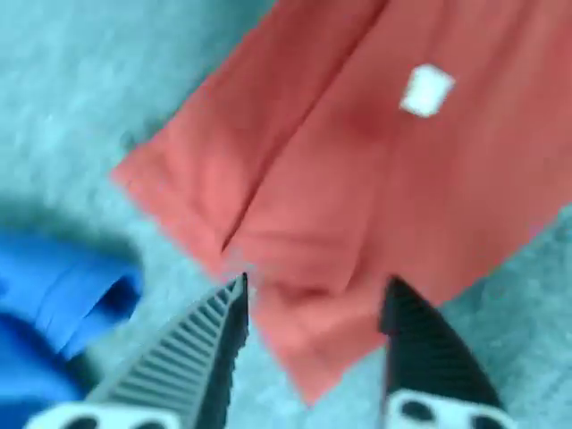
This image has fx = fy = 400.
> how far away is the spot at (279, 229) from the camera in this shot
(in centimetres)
Maybe 18.7 centimetres.
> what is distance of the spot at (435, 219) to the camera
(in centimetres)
I'd say 18.4 centimetres.
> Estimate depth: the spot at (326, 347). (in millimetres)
Close to 204 millimetres.
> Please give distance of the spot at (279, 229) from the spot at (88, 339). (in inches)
3.9 inches or so.
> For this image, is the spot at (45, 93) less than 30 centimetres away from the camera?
Yep
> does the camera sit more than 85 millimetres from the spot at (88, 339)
Yep
